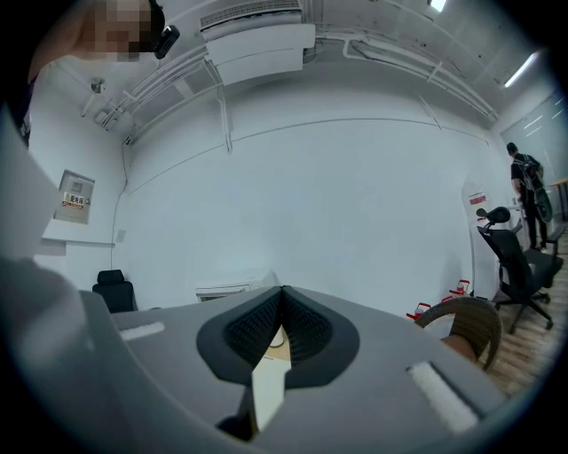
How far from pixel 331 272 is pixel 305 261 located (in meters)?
0.200

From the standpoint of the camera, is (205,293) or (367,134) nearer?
(205,293)

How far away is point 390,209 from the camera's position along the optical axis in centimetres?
88.1

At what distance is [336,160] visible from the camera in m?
0.971

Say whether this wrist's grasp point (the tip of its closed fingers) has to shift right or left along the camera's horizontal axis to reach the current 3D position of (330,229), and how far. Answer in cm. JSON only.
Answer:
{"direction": "right", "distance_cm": 33.4}

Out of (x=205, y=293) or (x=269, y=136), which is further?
(x=269, y=136)

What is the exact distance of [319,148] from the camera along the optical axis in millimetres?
997

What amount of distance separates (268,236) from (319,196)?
472 mm

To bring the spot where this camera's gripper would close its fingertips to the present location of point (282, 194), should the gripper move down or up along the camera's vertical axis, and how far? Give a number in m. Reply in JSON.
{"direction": "up", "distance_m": 0.264}

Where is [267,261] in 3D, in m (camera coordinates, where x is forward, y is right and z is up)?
(0.931, -0.117, -0.272)

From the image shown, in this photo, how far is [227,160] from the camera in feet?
3.492

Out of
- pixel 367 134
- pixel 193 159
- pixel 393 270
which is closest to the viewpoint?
pixel 393 270

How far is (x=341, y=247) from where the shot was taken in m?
0.889

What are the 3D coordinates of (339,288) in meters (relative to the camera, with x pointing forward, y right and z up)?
(0.853, 0.391, -0.464)

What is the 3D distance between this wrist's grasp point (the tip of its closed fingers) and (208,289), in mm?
714

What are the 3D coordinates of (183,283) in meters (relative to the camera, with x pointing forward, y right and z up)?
(0.980, -0.905, -0.542)

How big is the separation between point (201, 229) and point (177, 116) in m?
1.682

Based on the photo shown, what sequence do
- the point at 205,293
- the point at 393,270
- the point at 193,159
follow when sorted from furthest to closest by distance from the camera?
the point at 193,159, the point at 393,270, the point at 205,293

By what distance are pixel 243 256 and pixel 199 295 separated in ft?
1.336

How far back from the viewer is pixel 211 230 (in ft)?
3.298

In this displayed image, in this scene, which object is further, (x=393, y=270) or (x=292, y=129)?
(x=292, y=129)

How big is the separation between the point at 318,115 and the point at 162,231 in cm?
187.4

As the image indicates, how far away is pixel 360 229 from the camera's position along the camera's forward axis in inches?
35.06

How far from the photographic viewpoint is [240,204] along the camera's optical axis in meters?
1.003

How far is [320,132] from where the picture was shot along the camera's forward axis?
1015 mm

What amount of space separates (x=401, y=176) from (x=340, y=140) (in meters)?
0.618

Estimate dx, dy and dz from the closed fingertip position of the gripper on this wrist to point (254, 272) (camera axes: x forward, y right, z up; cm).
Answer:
(81.3, -20.7, -30.4)
